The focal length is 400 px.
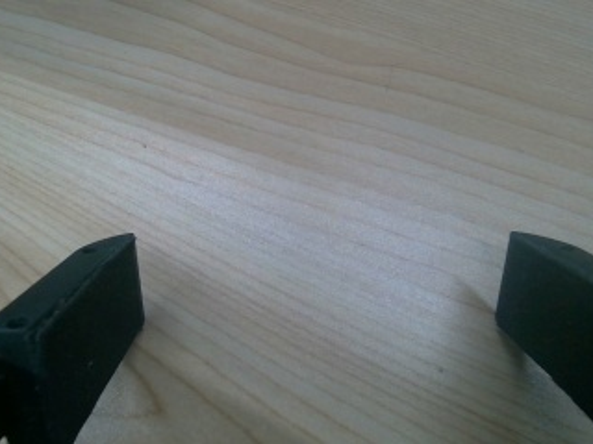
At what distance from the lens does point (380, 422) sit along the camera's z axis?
3.72 inches

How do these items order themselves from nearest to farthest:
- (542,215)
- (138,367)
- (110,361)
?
1. (110,361)
2. (138,367)
3. (542,215)

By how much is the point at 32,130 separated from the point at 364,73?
0.12 meters

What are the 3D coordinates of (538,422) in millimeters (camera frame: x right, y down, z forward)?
(56, 47, 96)

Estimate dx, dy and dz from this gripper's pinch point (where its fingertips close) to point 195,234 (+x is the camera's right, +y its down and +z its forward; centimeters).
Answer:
(-3.3, -0.3, 0.4)

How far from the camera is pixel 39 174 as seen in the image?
0.12m

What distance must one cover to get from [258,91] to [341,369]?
9.9cm

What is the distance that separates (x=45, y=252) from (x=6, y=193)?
2.7 centimetres

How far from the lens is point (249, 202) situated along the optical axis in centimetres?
12.2

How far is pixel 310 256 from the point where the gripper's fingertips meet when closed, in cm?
0.3

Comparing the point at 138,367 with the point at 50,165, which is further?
the point at 50,165

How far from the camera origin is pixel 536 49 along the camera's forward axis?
0.15m

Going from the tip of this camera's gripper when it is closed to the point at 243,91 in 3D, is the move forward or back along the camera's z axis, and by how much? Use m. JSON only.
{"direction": "forward", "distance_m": 0.033}

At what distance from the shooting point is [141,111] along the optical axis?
0.460 feet

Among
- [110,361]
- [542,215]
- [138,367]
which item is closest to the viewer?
[110,361]

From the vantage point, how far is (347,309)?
0.351ft

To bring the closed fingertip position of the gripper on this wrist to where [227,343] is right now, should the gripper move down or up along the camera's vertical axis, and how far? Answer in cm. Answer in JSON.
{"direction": "down", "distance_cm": 2.4}

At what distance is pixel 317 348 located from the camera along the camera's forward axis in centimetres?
10.2

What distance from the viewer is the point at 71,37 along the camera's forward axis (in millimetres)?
157

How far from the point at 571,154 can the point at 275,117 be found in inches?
3.83

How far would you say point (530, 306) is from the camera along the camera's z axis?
8.1cm

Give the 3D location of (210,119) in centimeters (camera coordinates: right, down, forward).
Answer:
(-3.0, -3.6, 13.9)

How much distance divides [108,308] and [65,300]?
0.01 meters

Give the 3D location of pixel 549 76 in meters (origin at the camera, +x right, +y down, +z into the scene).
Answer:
(0.091, -0.052, 0.148)

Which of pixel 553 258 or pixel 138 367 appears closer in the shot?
pixel 553 258

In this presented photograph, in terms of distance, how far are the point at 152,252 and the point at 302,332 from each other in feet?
0.16

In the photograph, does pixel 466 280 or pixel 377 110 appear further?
pixel 377 110
